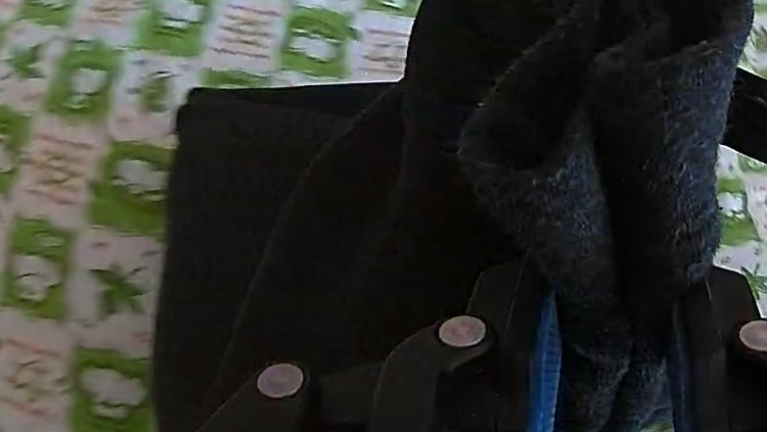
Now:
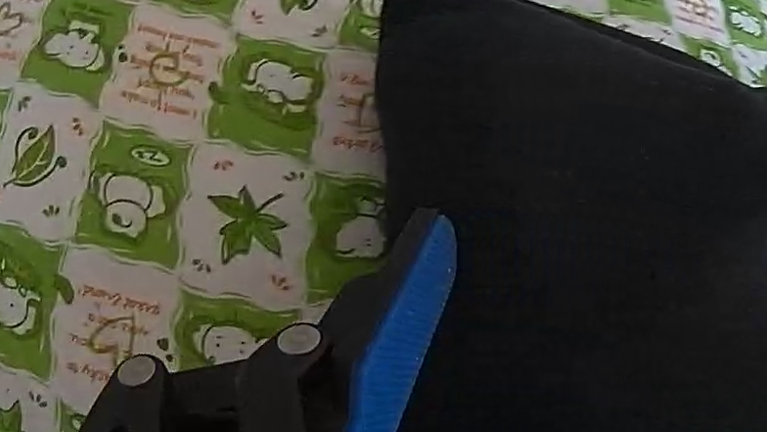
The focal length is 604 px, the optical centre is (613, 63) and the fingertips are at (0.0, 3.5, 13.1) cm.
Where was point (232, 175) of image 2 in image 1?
[105, 253]
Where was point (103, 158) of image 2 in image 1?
[15, 241]
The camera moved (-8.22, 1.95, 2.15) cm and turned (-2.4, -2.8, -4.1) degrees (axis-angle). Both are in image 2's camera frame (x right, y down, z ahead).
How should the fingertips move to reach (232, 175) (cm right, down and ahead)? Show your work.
In image 1: (105, 253)
Lens distortion: too large to triangulate
Estimated depth: about 16.7 cm
Right of the camera: about -12.5 cm
Down from the camera: about 3.7 cm
From the fingertips = (right, down, depth) - fingertips = (-12.5, 3.7, 16.7) - (0.0, 3.5, 13.1) = (-12.5, 0.2, 3.6) cm
Between the fingers? no
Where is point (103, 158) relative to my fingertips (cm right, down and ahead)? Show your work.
In image 1: (15, 241)
Lens distortion: too large to triangulate
Estimated depth: about 14.3 cm
Right of the camera: about -16.7 cm
Down from the camera: about 3.1 cm
From the fingertips = (right, down, depth) - fingertips = (-16.7, 3.1, 14.3) - (0.0, 3.5, 13.1) = (-16.7, -0.4, 1.2) cm
Between the fingers? no
